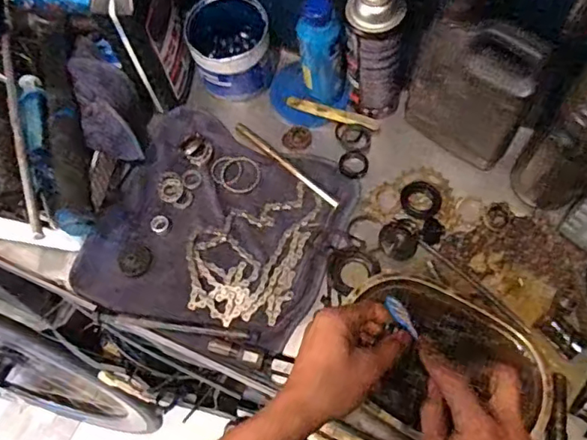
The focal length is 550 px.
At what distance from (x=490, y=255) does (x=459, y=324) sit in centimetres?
9.7

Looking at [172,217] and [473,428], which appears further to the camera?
[172,217]

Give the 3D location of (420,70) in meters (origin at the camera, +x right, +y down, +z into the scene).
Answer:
(0.139, -0.163, 0.598)

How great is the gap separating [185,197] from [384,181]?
243mm

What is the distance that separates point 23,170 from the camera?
57.9 cm

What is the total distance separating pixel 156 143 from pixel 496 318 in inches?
17.98

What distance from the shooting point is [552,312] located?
58.2 cm

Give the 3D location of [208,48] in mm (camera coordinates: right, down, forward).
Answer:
(-110, -226, 727)

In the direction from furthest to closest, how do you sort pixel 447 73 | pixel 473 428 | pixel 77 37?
pixel 77 37
pixel 447 73
pixel 473 428

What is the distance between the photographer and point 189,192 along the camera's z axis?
0.675 meters

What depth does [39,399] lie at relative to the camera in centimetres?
119.6

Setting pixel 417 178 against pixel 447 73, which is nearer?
pixel 447 73

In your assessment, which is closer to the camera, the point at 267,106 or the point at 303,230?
the point at 303,230

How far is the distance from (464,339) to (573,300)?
0.128m

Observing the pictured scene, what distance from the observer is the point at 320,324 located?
1.518ft

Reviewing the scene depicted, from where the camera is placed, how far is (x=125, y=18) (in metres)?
0.581

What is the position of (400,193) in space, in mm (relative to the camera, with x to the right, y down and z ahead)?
(128, -32, 648)

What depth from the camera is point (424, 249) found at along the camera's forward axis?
625 millimetres

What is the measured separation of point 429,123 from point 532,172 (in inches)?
5.41

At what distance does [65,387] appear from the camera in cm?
122.0

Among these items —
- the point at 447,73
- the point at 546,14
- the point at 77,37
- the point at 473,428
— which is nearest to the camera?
the point at 473,428

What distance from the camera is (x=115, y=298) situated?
0.634m

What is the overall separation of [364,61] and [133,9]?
25.2 cm
